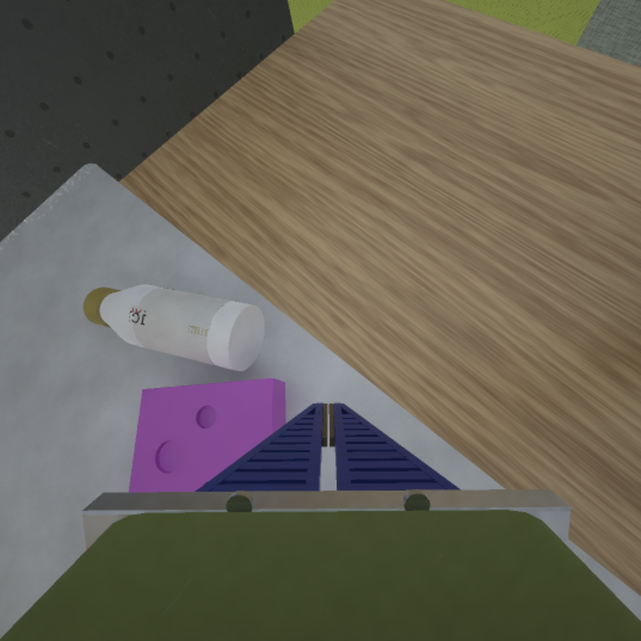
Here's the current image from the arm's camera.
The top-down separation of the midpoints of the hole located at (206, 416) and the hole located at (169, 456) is 3 centimetres.
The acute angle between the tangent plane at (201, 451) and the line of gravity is 90 deg.
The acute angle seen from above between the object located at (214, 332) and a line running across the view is 15 deg.
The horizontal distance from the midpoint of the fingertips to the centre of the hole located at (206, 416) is 9 centimetres.
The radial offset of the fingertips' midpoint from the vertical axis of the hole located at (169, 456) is 11 centimetres.
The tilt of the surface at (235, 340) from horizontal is 89 deg.
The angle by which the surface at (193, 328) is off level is 13 deg.
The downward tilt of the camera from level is 68 deg.
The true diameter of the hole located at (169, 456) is 2 centimetres.
